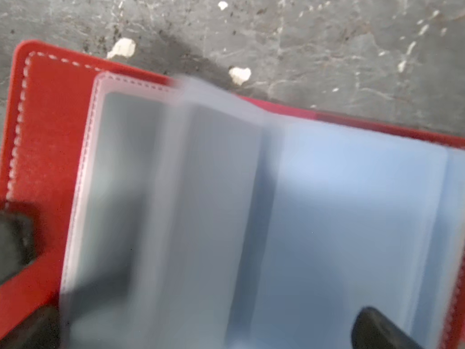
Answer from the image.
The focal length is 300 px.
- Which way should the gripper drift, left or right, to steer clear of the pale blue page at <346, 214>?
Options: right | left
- left
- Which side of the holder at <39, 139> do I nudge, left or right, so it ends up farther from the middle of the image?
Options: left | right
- right
